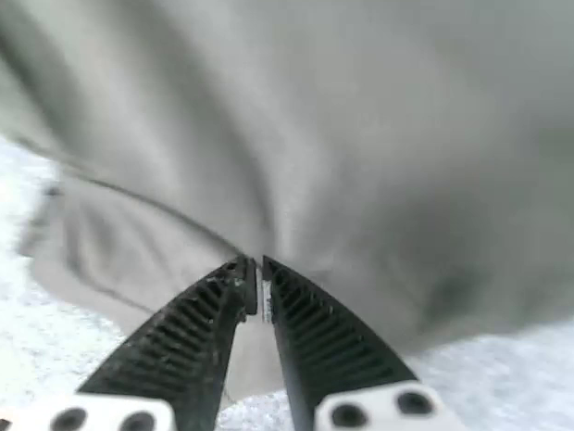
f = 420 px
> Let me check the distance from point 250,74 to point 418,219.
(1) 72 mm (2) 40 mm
(1) 72 mm
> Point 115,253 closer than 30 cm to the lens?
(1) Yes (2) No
(1) Yes
